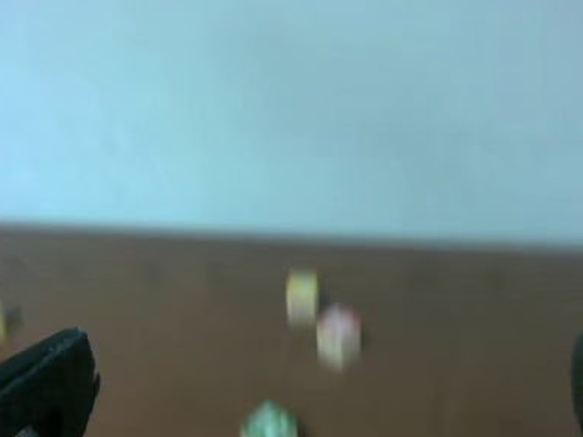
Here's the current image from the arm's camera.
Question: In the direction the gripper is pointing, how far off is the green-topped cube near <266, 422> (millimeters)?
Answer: 181 millimeters.

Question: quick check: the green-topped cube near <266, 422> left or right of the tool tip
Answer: Left.

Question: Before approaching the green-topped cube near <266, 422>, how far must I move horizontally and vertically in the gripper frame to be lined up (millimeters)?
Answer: Left 44 millimeters; down 235 millimeters.

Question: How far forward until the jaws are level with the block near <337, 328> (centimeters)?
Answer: 28.2 centimeters.

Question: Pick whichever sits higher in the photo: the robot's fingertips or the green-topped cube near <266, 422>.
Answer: The robot's fingertips.

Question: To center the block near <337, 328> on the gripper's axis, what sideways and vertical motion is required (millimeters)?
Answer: Right 10 millimeters; down 234 millimeters.

